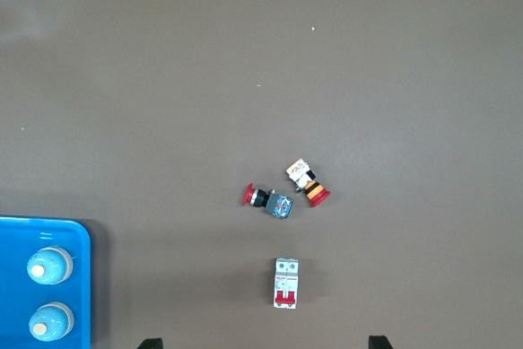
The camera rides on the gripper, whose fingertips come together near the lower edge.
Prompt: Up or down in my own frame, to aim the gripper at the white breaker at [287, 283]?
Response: down

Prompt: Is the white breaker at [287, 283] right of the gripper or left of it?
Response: right

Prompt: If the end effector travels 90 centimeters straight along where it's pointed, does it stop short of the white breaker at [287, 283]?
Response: nope

